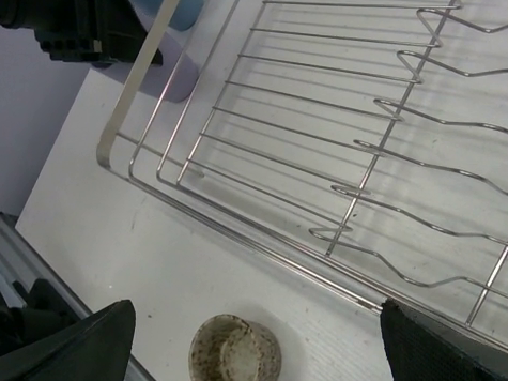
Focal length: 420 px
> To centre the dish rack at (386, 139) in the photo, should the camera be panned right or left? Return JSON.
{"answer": "right"}
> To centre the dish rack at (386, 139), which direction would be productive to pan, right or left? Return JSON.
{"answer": "right"}
